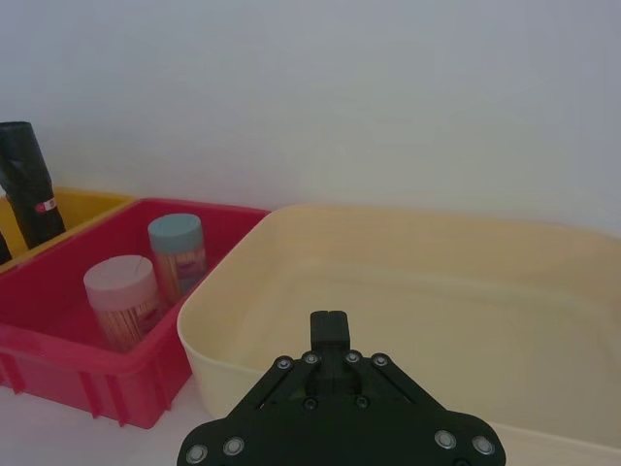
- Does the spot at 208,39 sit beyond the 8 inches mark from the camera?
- yes
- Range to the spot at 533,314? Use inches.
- It's roughly 14.3 inches from the lens.
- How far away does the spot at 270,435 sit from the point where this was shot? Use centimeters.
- Close to 10.2 centimeters.
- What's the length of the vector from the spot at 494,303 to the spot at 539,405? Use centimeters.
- The distance is about 11.7 centimeters.
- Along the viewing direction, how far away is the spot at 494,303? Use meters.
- Around 0.380 meters.
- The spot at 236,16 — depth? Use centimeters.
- About 36.6 centimeters.
